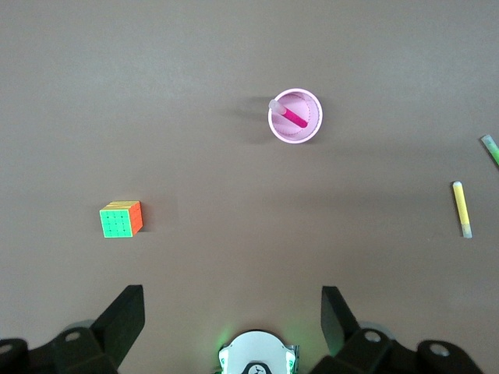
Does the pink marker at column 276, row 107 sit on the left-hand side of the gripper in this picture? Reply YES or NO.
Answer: NO.
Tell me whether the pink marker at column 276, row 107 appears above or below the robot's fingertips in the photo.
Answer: Above.
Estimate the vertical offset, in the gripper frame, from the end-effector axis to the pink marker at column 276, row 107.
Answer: Up 16.9 cm.
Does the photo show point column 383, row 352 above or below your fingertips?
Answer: Below.
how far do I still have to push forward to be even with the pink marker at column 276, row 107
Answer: 34.9 cm.
